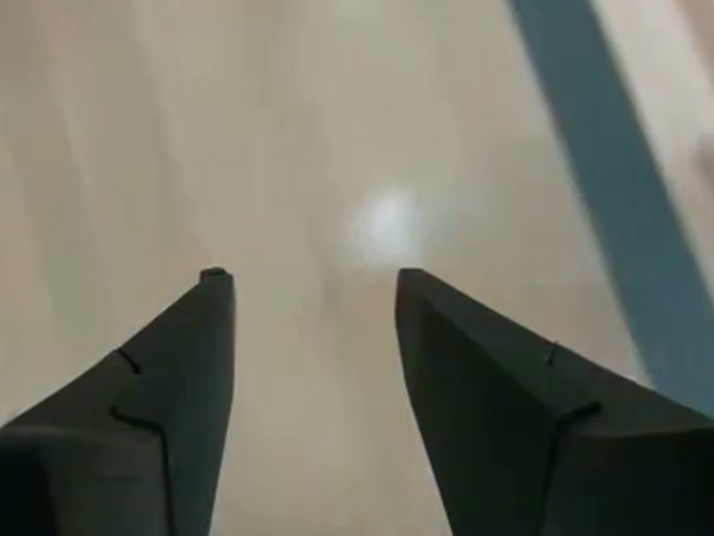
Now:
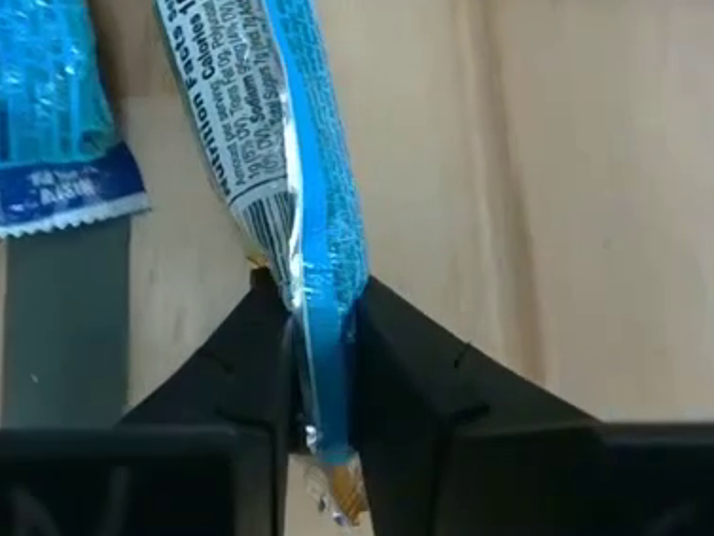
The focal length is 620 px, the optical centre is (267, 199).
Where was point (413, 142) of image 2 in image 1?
out of view
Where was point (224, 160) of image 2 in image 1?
out of view
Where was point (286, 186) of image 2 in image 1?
out of view
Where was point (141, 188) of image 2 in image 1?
out of view
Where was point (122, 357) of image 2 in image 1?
out of view
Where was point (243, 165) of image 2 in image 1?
out of view
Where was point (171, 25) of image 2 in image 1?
out of view
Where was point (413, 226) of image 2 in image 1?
out of view
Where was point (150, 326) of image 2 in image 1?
out of view
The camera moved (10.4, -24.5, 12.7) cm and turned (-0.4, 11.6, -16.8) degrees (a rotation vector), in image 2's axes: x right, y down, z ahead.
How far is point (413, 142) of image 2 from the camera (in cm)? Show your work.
Match in image 1: out of view, so can't triangulate
Depth ≈ 12.0 cm
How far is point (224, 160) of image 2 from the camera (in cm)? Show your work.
Match in image 1: out of view, so can't triangulate
Depth ≈ 9.4 cm
